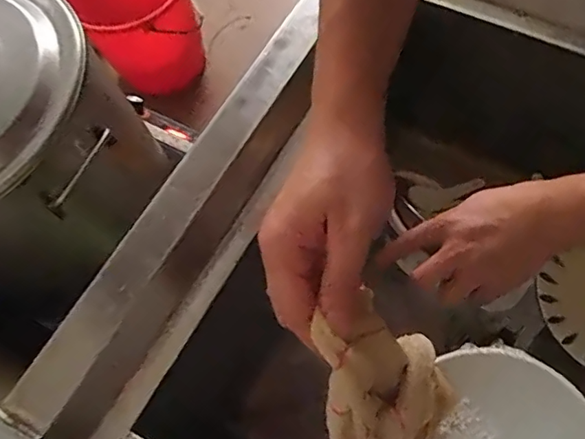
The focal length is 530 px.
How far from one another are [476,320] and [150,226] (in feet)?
1.237

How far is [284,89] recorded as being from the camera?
457 millimetres

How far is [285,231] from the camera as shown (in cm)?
30.0

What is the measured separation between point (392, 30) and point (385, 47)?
1.3 cm

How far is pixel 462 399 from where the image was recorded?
410 mm

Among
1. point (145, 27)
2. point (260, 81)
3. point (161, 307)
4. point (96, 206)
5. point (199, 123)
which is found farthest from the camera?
point (199, 123)

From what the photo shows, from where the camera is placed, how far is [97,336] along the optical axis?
0.398m

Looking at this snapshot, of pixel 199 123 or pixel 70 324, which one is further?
pixel 199 123

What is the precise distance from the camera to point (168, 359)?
40.5cm

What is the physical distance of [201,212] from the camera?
425mm

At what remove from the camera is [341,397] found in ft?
1.073

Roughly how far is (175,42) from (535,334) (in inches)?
42.79

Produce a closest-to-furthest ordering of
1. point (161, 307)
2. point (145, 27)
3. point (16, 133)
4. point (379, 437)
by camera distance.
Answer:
point (379, 437) → point (161, 307) → point (16, 133) → point (145, 27)

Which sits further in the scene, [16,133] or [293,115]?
[16,133]

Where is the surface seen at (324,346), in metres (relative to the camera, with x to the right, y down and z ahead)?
(0.020, 0.071, 0.301)

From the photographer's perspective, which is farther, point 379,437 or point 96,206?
point 96,206

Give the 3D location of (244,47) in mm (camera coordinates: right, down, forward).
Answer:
(-130, -499, 1545)

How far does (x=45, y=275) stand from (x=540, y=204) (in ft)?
2.450

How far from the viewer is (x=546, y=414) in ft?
1.298

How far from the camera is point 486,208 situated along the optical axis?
1.469 ft

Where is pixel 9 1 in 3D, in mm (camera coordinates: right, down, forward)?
(-316, -248, 636)

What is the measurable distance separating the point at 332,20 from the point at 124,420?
0.308m
